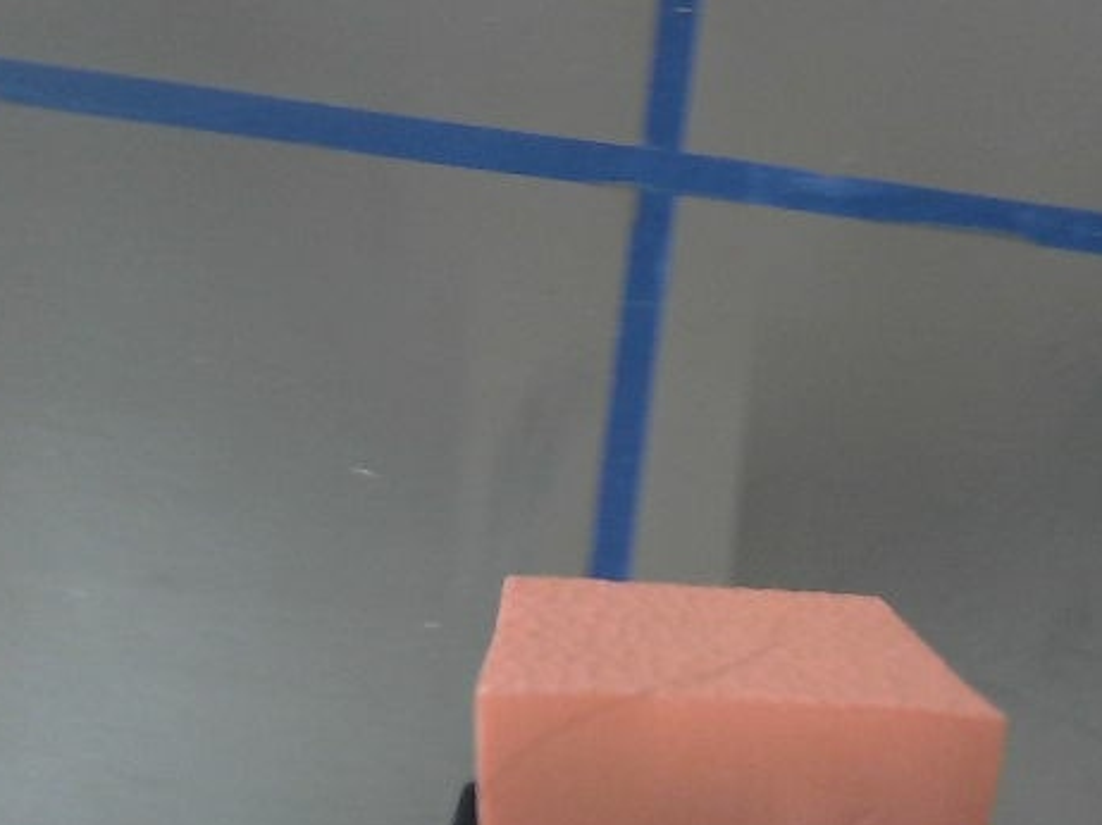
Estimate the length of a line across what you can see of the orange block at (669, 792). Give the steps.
Actual span ≈ 5.7 cm
Endpoints: (480, 792), (993, 792)
Apparent span = 993 - 480 = 513 px
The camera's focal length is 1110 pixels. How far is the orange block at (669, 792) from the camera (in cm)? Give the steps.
Distance from the camera = focal length · actual span / apparent span = 1110 · 5.7 / 513 = 12.3 cm
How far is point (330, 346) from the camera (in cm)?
25.7
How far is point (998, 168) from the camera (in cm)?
26.1
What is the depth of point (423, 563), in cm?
26.0
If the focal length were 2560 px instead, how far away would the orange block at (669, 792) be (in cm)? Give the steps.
Distance from the camera = focal length · actual span / apparent span = 2560 · 5.7 / 513 = 28.4 cm
